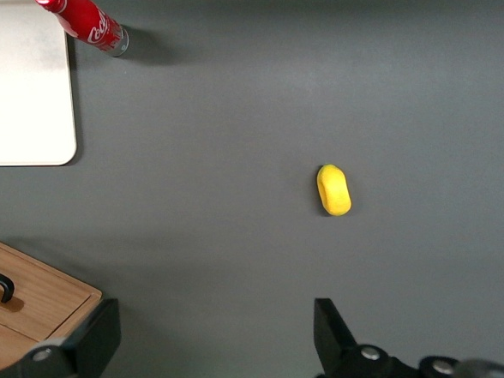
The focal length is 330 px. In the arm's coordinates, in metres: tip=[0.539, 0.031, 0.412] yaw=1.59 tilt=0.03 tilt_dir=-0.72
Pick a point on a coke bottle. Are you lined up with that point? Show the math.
Coke bottle: at (81, 19)
Spot straight below the gripper: (234, 185)
Gap right in the picture ≈ -0.183 m
Gap up in the picture ≈ 0.230 m
Picture right, in the arm's axes = (cos(yaw), sin(yaw)) = (cos(1.59), sin(1.59)) = (-0.019, 1.000)
Picture up, in the arm's axes = (-sin(yaw), cos(yaw)) = (-1.000, -0.019)
Move = gap right * picture right + gap up * picture up = -0.183 * (-0.019, 1.000) + 0.230 * (-1.000, -0.019) = (-0.227, -0.187) m
Target = tip + move = (0.539, 0.031) + (-0.227, -0.187) = (0.312, -0.156) m
Distance to move = sqrt((-0.227)^2 + (-0.187)^2) = 0.294 m
Lined up (within 0.02 m)? 0.294 >= 0.02, so no
